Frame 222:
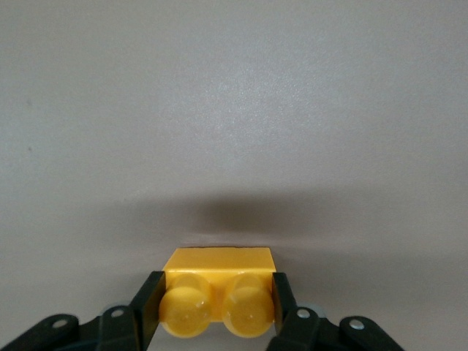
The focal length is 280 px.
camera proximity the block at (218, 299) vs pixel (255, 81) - The block at (218, 299).
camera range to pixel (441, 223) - 18 cm.
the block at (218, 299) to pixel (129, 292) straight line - 8 cm.
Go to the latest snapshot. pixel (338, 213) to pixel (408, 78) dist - 10 cm.
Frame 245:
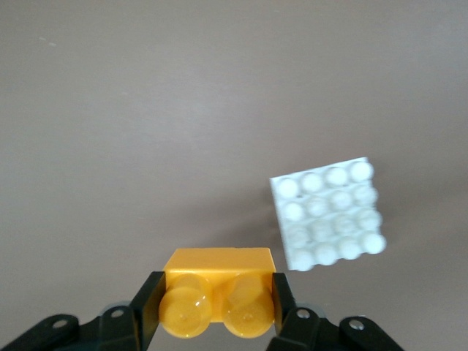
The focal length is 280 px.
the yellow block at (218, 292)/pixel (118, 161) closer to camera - The yellow block at (218, 292).
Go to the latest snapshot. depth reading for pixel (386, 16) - 36 cm.
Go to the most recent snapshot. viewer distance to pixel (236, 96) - 36 cm.
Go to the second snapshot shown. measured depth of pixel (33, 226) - 36 cm.
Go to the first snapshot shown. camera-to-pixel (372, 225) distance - 19 cm.
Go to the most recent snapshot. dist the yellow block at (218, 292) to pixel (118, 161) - 27 cm.
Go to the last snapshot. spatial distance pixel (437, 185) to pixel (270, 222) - 23 cm.
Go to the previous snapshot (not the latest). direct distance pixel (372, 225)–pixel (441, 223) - 4 cm.
